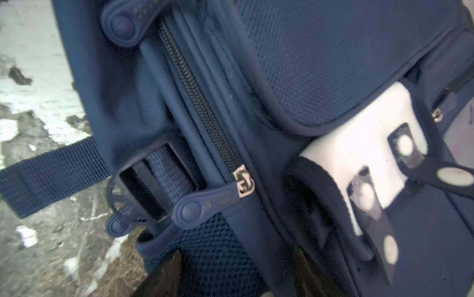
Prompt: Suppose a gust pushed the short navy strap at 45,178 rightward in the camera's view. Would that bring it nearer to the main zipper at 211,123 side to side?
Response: Yes

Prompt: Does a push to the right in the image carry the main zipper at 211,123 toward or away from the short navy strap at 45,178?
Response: Away from

